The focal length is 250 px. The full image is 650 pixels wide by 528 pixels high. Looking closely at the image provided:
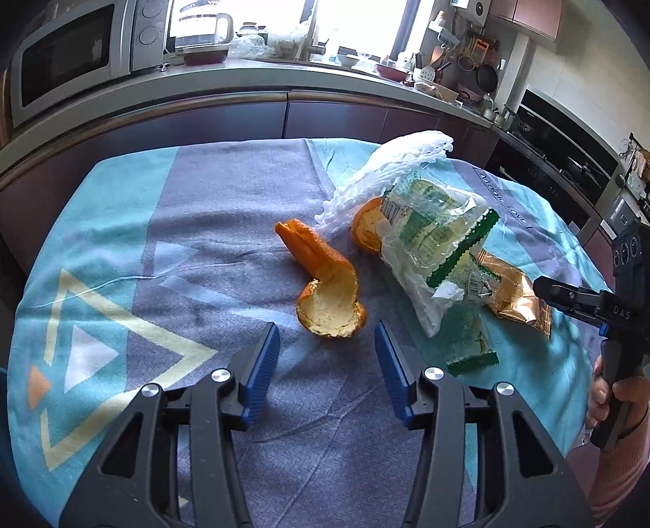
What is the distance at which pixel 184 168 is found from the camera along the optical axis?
0.215 meters

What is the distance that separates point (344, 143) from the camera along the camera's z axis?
309 millimetres

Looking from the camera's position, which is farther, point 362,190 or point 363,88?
point 363,88

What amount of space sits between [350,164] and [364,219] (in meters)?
0.139

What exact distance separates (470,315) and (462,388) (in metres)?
0.121

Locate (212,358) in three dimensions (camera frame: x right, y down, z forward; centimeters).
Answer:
(-5.9, 4.9, 11.2)

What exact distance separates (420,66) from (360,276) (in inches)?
64.51

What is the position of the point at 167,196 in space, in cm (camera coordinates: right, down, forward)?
(-14.1, -5.9, 18.4)

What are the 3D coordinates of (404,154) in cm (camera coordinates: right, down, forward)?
(5.3, -7.4, 15.3)

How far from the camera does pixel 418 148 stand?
0.485 feet

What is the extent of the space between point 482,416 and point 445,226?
0.109 m

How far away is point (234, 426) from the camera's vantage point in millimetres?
63

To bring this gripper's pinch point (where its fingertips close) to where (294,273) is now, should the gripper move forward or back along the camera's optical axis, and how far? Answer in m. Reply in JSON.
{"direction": "forward", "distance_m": 0.031}

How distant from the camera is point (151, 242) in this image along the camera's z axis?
0.486 ft

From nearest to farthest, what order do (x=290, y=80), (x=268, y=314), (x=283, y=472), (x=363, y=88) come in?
(x=283, y=472) → (x=268, y=314) → (x=290, y=80) → (x=363, y=88)

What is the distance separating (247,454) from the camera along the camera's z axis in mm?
84

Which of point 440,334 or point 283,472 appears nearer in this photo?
point 283,472

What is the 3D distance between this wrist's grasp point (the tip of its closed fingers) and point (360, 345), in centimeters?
2.3

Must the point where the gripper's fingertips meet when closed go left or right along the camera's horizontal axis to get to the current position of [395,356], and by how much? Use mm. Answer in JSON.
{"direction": "right", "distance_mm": 27}

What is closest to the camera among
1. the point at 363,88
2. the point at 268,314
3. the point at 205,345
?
the point at 205,345

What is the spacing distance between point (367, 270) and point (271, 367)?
0.328 ft

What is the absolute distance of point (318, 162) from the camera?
0.268 metres

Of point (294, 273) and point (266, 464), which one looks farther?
point (294, 273)

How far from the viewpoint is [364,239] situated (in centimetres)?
17.3

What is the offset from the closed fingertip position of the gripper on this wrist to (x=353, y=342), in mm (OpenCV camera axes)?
(15, 10, 5)

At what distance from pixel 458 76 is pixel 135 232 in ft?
7.047

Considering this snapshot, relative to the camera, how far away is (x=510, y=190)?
414 mm
